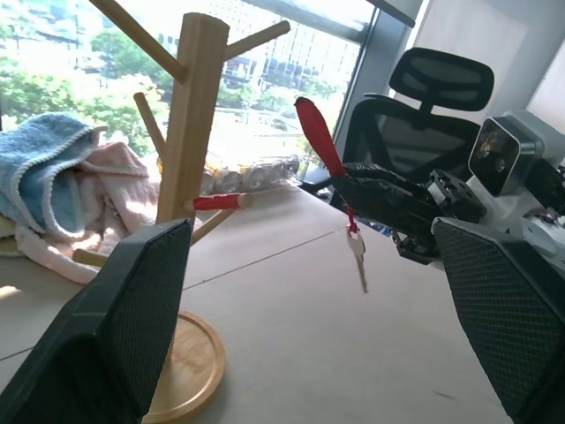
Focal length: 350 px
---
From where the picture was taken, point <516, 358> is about 65 mm away.
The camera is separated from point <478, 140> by 250 mm.
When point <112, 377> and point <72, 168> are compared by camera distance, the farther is point <72, 168>.
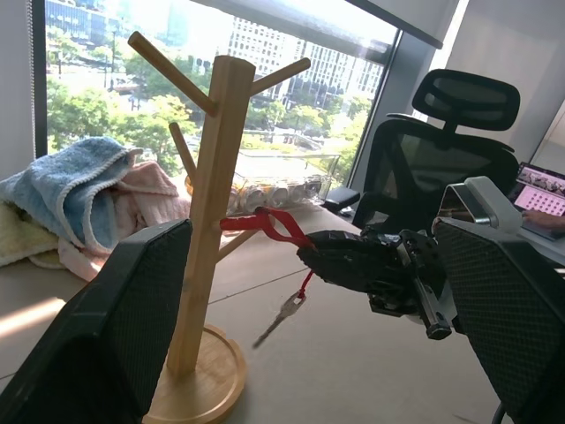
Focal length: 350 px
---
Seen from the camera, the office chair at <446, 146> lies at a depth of 1146 mm.
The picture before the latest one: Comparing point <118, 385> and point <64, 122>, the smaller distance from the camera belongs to point <118, 385>.
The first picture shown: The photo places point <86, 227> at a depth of 436 mm.
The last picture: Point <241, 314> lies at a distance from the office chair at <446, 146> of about 992 mm.
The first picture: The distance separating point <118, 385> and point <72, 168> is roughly 491 mm.
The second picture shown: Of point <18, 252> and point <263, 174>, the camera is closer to point <18, 252>.
